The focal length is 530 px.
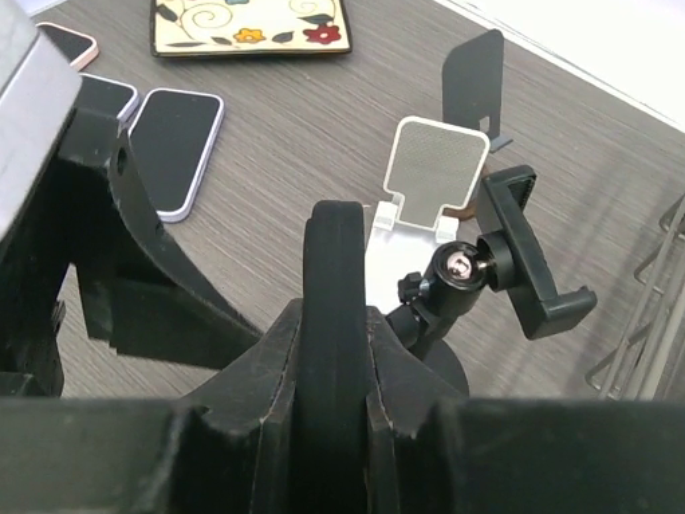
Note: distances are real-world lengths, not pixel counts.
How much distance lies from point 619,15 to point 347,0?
0.311 meters

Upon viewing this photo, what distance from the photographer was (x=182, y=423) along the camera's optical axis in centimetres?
3.9

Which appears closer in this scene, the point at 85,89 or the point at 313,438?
the point at 313,438

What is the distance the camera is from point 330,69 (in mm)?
565

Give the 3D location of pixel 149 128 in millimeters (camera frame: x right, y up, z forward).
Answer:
(-177, 118, 480)

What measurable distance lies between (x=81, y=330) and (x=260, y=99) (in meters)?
0.280

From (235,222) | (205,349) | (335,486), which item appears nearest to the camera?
(335,486)

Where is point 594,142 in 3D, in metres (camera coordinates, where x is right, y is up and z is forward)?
(0.263, 0.119, 0.544)

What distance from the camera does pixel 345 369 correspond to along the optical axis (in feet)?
0.297

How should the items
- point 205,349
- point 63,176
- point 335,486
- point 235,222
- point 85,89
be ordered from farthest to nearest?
1. point 85,89
2. point 235,222
3. point 205,349
4. point 63,176
5. point 335,486

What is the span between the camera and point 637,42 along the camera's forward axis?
584 mm

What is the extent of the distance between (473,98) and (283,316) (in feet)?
1.076

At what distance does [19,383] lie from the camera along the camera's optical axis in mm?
101

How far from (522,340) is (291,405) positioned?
36.3 centimetres

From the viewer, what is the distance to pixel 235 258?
427 millimetres

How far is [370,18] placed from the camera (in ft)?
2.044

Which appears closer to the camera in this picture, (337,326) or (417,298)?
(337,326)

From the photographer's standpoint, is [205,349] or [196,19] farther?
[196,19]

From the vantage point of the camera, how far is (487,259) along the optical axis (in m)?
0.234

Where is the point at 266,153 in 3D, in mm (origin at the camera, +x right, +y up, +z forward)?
(-71, 96, 490)

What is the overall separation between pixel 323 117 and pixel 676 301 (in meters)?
0.360

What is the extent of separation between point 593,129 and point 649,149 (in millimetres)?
61

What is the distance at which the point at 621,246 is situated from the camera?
474mm
